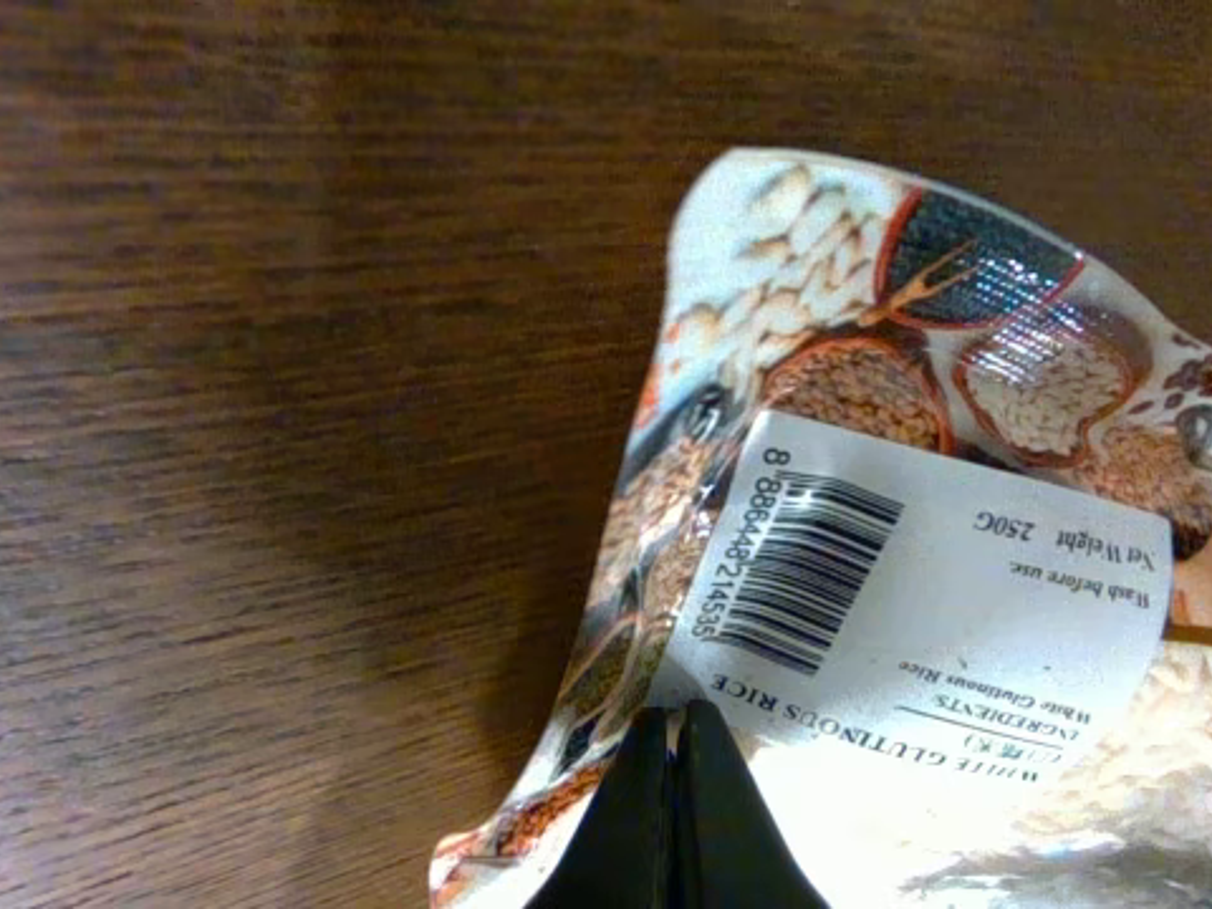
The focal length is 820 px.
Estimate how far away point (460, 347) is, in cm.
6.4
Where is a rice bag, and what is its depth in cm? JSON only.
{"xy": [1137, 733], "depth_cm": 9.5}
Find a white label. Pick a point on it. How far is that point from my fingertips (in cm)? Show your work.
Where the fingertips would meet: at (673, 745), depth ≈ 9.5 cm
White label: at (980, 607), depth ≈ 8.8 cm
Forward = object depth - fingertip depth = 8.8 - 9.5 = -0.7 cm
Right of the fingertips ≈ 3.3 cm
Down from the fingertips ≈ -1.7 cm
Total distance = sqrt(forward^2 + right^2 + down^2) = sqrt((-0.7)^2 + 3.3^2 + (-1.7)^2) = 3.8 cm
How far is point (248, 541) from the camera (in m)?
0.065
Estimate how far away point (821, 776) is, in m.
0.093
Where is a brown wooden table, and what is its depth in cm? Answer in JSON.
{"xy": [225, 455], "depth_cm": 6.0}
